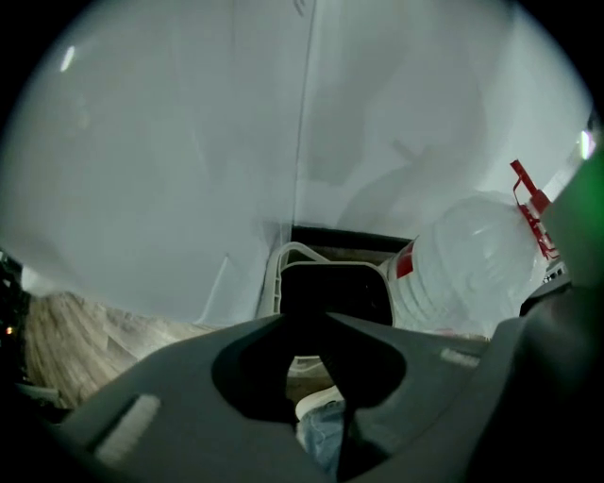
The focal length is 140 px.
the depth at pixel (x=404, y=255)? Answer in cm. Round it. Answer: 31 centimetres
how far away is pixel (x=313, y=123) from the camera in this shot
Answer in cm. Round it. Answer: 21 centimetres
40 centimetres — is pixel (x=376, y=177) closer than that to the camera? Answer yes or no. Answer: yes
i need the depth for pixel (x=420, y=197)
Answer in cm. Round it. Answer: 31 centimetres
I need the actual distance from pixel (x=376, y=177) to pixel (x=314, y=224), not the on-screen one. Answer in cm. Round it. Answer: 22 centimetres
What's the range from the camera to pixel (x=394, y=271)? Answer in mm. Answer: 319 millimetres
